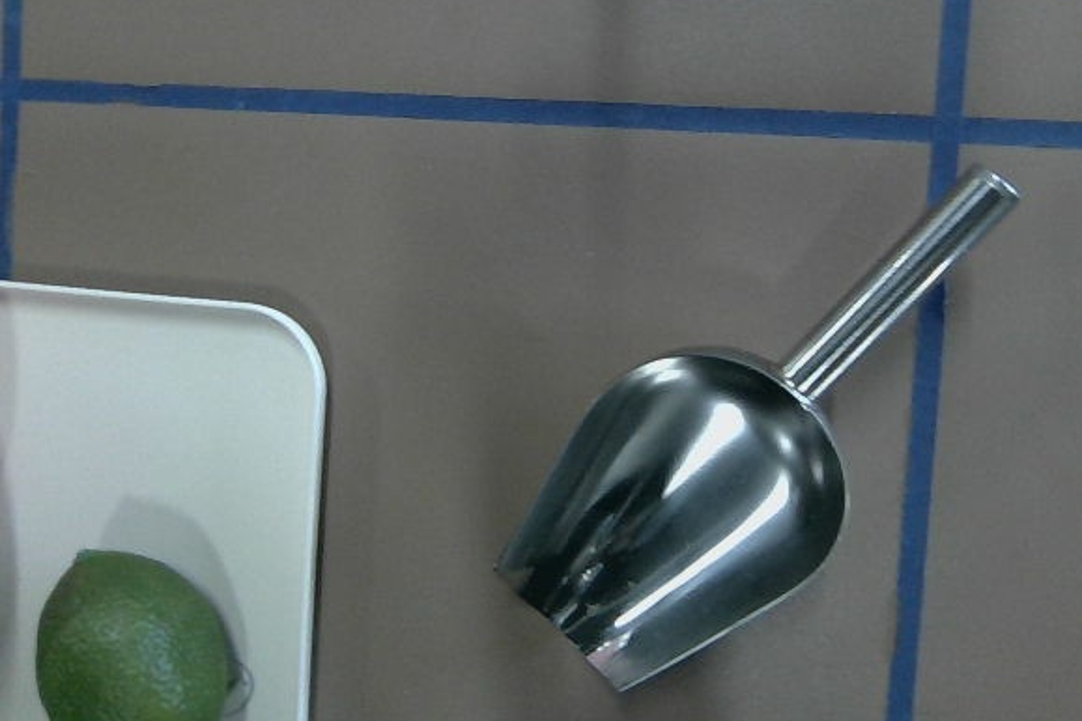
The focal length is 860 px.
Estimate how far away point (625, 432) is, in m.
0.318
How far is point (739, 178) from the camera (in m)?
0.340
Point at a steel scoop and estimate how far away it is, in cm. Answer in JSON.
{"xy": [692, 503], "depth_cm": 31.9}
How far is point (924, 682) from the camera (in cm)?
33.6
